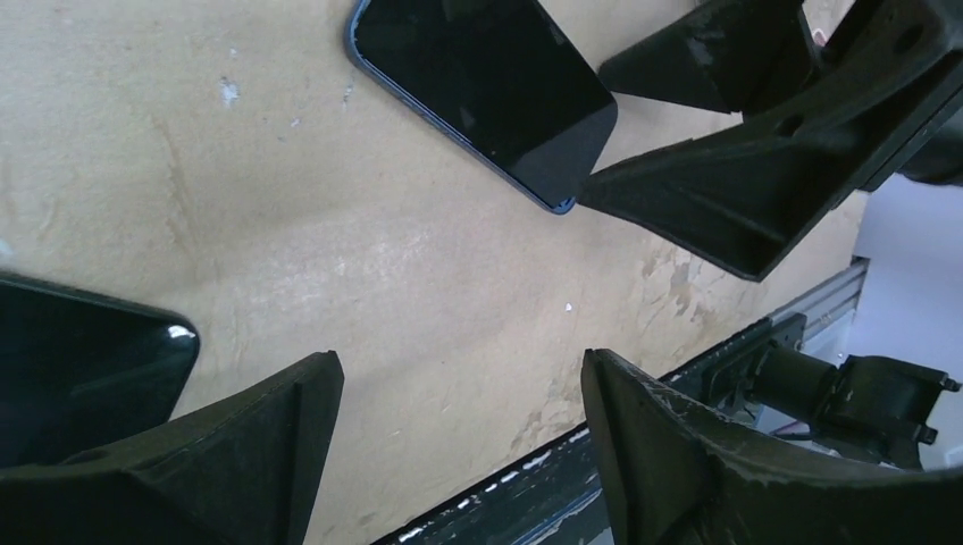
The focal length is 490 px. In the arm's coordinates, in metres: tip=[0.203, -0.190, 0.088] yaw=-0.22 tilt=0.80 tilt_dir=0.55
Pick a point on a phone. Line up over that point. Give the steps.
Phone: pixel (476, 59)
Where the gripper would land: (358, 289)
Gap right in the picture ≈ 0.055 m
Gap up in the picture ≈ 0.094 m
Picture right, in the arm's axes = (cos(yaw), sin(yaw)) = (cos(-0.22), sin(-0.22)) = (0.976, -0.218)
Picture up, in the arm's axes = (-sin(yaw), cos(yaw)) = (0.218, 0.976)
Move = gap right · picture right + gap up · picture up = 0.055 · (0.976, -0.218) + 0.094 · (0.218, 0.976) = (0.074, 0.080) m
Goal = tip + move = (0.203, -0.190) + (0.074, 0.080) = (0.277, -0.110) m
Distance to move = √(0.074² + 0.080²) = 0.109 m
Lined up before moving (within 0.02 m)? 0.109 ≥ 0.02, so no
